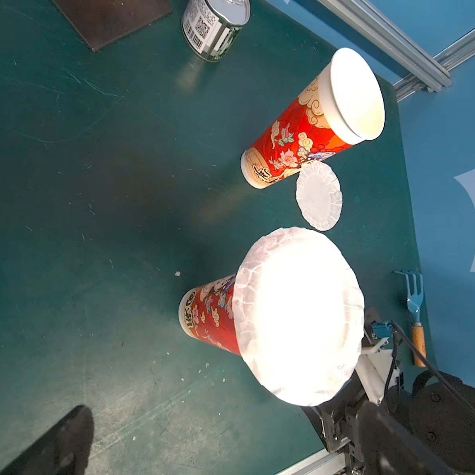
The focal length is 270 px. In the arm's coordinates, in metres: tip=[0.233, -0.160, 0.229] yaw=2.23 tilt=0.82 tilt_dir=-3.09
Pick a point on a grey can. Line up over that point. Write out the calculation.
Grey can: at (215, 20)
Going straight down, the gripper lands at: (115, 340)
Error right in the picture: about 0.085 m
Error up in the picture: about 0.367 m
Picture right, in the arm's axes = (cos(yaw), sin(yaw)) = (cos(2.23), sin(2.23)) = (-0.612, 0.790)
Picture up, in the arm's axes = (-sin(yaw), cos(yaw)) = (-0.790, -0.612)
Move = error right * picture right + error up * picture up = 0.085 * (-0.612, 0.790) + 0.367 * (-0.790, -0.612) = (-0.342, -0.157) m
Goal = tip + move = (0.233, -0.160) + (-0.342, -0.157) = (-0.109, -0.317) m
Length of the move = sqrt((-0.342)^2 + (-0.157)^2) = 0.376 m
Lined up before moving (within 0.02 m)? 0.376 >= 0.02, so no
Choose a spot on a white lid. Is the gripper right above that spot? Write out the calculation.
White lid: at (297, 294)
Going straight down, the gripper lands at: (115, 340)
Error right in the picture: about 0.083 m
Error up in the picture: about 0.040 m
Picture right, in the arm's axes = (cos(yaw), sin(yaw)) = (cos(2.23), sin(2.23)) = (-0.612, 0.790)
Picture up, in the arm's axes = (-sin(yaw), cos(yaw)) = (-0.790, -0.612)
Move = error right * picture right + error up * picture up = 0.083 * (-0.612, 0.790) + 0.040 * (-0.790, -0.612) = (-0.082, 0.041) m
Goal = tip + move = (0.233, -0.160) + (-0.082, 0.041) = (0.151, -0.119) m
Length of the move = sqrt((-0.082)^2 + 0.041^2) = 0.092 m
Lined up (within 0.02 m)? 0.092 >= 0.02, so no
